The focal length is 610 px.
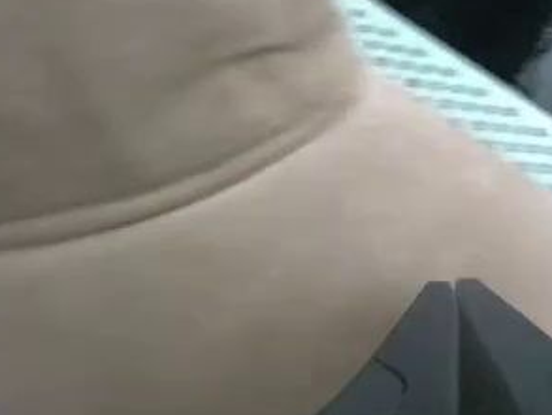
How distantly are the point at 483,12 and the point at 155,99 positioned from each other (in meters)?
2.40

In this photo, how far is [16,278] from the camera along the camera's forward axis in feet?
0.46

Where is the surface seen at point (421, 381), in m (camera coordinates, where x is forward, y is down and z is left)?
(0.066, 0.019, -0.016)

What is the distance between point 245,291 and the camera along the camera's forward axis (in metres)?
0.14

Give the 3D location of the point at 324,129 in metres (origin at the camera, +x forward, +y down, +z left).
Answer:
(0.154, -0.020, -0.013)

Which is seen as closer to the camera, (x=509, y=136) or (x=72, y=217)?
(x=72, y=217)

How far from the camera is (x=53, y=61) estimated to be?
0.489 feet

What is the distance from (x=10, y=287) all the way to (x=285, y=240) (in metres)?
0.06

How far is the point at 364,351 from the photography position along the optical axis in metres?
0.13

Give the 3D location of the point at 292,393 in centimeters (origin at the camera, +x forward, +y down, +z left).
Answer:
(12.9, 3.9, -0.4)

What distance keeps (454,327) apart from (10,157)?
0.11 metres

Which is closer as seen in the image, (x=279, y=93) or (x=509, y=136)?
(x=279, y=93)

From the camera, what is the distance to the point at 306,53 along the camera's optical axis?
156mm

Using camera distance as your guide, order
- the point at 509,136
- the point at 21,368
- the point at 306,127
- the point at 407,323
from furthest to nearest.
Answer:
the point at 509,136 → the point at 306,127 → the point at 21,368 → the point at 407,323

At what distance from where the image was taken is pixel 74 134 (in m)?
0.15

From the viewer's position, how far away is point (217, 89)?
151mm

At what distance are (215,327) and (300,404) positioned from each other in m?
0.02

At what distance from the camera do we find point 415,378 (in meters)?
0.07

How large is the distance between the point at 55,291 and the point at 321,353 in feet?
0.19

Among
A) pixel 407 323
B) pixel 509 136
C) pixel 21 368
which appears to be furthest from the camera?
pixel 509 136

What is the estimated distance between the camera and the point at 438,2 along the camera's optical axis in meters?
2.36

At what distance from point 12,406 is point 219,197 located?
2.29 inches
